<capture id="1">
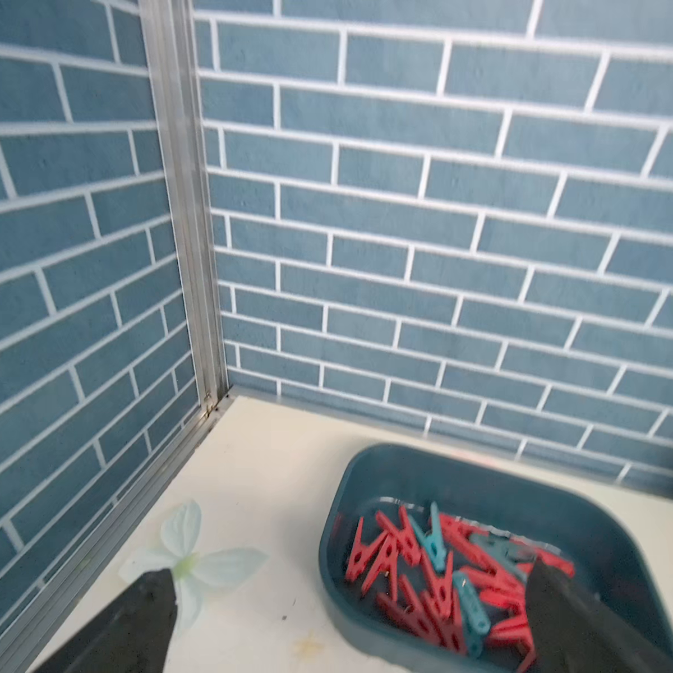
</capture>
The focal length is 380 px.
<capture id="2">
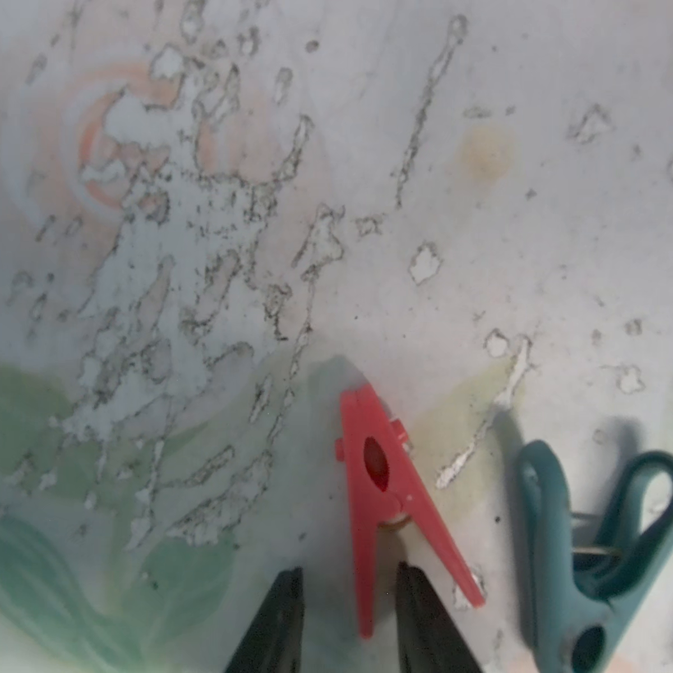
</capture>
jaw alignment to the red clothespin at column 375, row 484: right 0.6 cm / up 2.4 cm
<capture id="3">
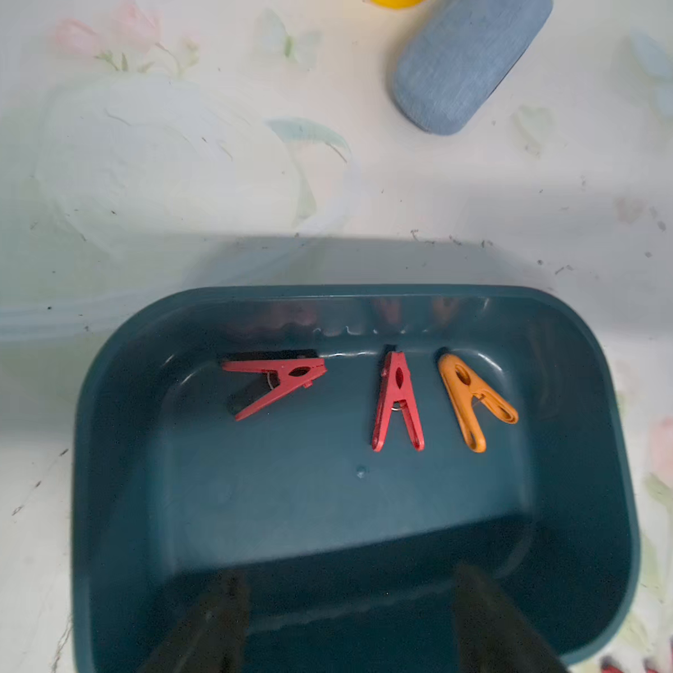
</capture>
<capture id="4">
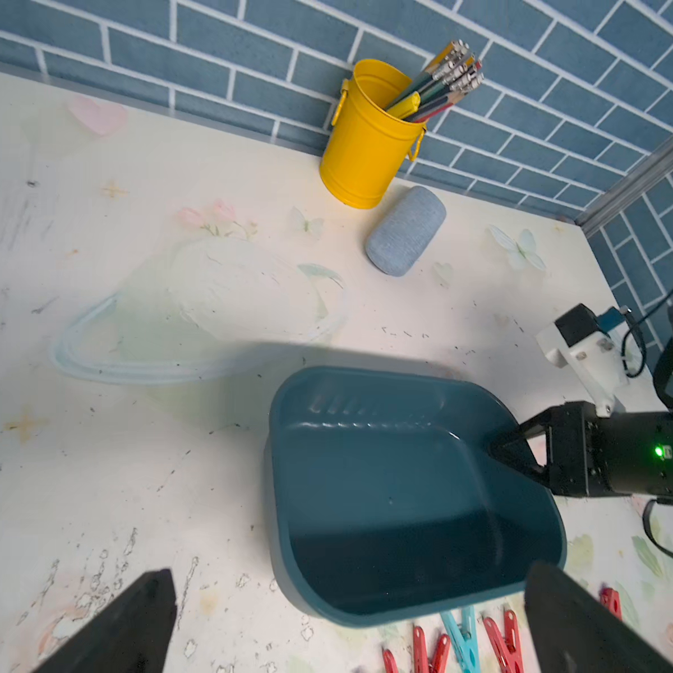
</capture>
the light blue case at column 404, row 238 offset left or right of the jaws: right 6.6 cm
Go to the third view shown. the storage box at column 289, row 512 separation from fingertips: 11.9 cm
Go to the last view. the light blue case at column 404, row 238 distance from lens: 45.0 cm
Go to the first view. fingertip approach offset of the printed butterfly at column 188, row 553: 16.2 cm
